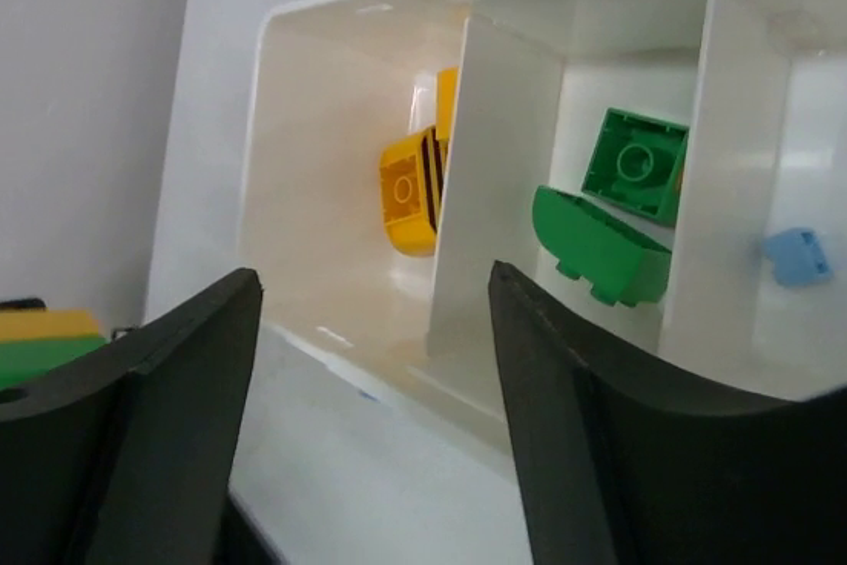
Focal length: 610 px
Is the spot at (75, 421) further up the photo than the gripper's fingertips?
No
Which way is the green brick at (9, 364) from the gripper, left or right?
Left
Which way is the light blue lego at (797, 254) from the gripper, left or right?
Right
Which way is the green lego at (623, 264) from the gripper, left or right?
Right
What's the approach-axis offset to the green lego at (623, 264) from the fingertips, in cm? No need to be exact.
3 cm
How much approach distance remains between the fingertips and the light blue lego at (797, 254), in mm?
17 mm
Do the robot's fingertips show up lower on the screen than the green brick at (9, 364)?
No
